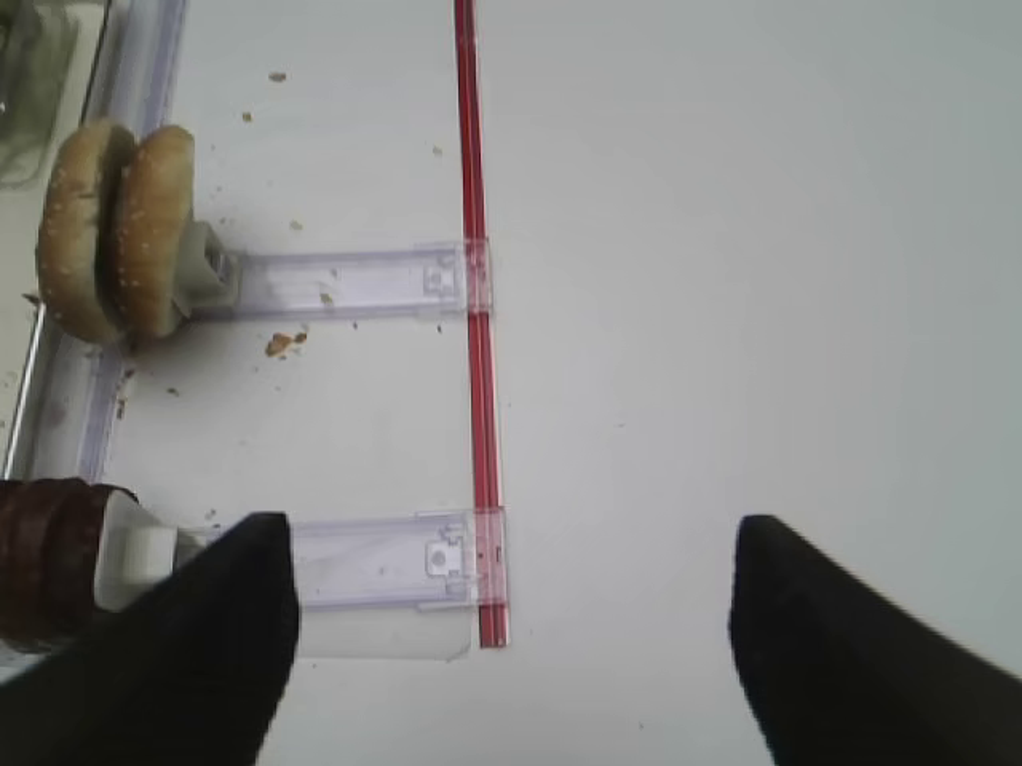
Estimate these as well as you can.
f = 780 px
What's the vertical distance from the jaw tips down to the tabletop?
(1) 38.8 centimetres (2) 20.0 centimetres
2
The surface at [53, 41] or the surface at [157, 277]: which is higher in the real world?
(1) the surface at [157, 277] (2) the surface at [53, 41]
1
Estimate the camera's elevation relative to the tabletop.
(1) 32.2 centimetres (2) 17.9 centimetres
1
